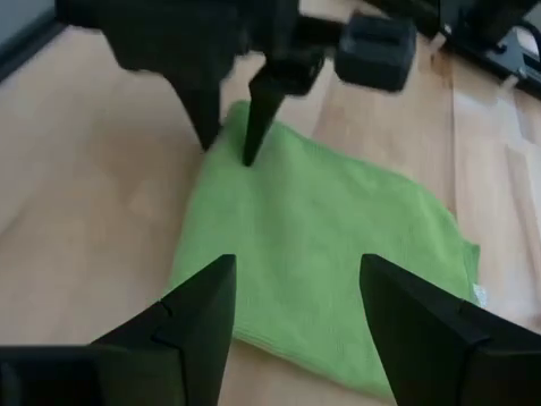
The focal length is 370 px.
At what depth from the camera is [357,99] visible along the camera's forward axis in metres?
0.340

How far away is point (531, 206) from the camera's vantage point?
35.4 centimetres

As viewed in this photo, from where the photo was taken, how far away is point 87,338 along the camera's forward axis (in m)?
0.169

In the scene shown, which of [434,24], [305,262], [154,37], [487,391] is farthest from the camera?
[434,24]

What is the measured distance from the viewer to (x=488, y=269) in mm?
289

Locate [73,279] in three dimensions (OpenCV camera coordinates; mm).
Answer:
(-97, 38, 179)

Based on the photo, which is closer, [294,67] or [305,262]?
[294,67]

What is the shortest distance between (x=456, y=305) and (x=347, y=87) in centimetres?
30.2

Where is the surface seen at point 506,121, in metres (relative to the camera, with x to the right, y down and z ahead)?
(0.270, -0.093, 0.420)

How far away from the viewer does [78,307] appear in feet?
0.571

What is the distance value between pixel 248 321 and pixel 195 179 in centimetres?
9.4

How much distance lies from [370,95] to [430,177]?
96 millimetres

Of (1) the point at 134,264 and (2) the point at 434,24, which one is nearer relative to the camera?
(1) the point at 134,264

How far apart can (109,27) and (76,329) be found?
132mm

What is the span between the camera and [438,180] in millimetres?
322

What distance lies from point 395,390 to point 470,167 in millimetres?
319

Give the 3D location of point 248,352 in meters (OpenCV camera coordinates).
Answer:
(-0.011, 0.078, 0.192)

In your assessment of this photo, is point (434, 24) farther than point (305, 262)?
Yes

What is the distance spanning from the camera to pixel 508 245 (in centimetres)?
31.3

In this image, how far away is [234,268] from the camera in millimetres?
95

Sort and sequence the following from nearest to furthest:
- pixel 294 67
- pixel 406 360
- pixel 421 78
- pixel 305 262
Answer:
1. pixel 406 360
2. pixel 294 67
3. pixel 305 262
4. pixel 421 78

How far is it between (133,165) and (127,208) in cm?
3.0

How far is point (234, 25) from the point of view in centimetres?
12.5
